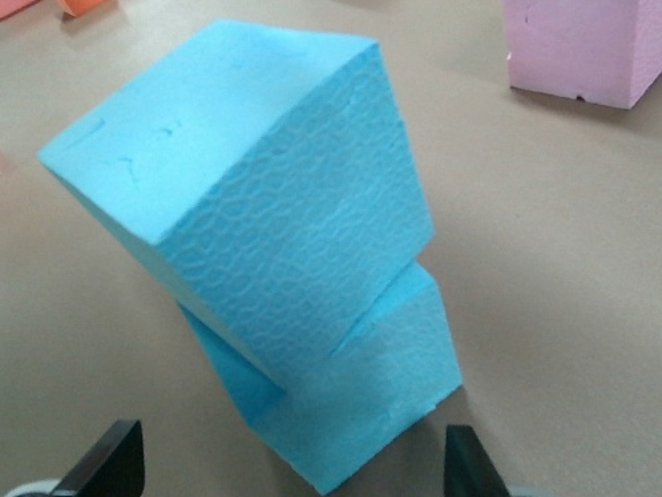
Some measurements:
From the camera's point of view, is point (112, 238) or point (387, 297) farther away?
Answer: point (112, 238)
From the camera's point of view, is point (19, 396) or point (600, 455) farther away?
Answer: point (19, 396)
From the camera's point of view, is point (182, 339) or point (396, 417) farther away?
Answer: point (182, 339)
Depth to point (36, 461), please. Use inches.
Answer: 8.5
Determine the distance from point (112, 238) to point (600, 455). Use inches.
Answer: 10.6
